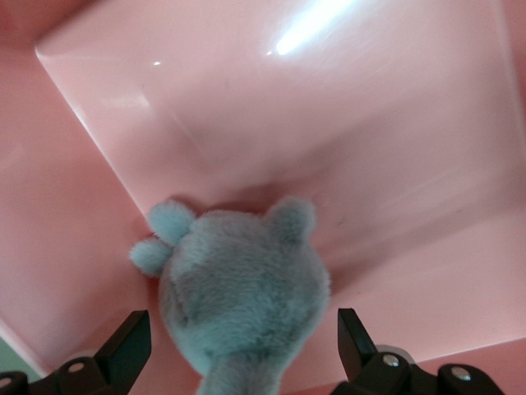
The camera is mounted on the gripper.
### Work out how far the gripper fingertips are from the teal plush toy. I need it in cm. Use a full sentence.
The gap between the jaw tips and the teal plush toy is about 2.8 cm.

